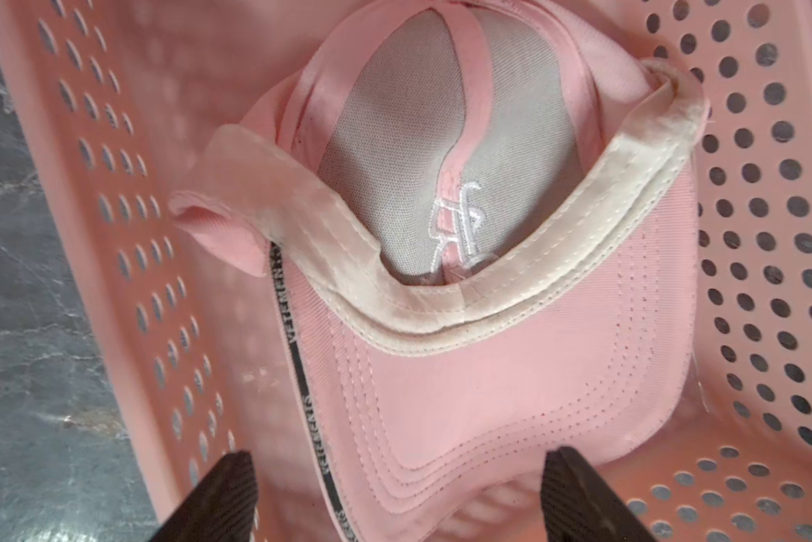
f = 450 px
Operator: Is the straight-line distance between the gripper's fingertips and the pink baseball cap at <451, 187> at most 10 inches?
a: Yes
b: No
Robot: a
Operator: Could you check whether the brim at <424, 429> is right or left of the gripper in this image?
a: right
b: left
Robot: a
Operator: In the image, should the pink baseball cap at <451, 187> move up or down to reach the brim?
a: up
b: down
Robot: b
